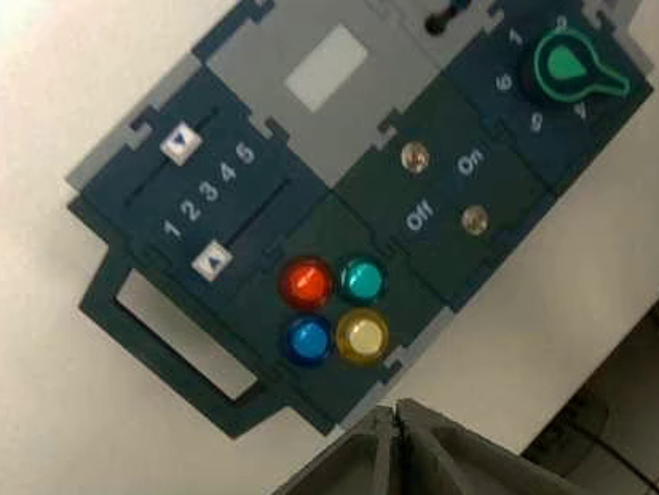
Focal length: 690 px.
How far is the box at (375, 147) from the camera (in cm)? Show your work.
Real size ≈ 22.0 cm
Endpoints: (229, 11), (502, 264)
Size in pixels = √((502 - 229)² + (264 - 11)²) = 372 px
Depth = focal length · real size / size in pixels = 690 · 22.0 / 372 = 40.8 cm
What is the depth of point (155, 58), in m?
0.46
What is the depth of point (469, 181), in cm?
42.7
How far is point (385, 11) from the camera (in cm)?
40.6
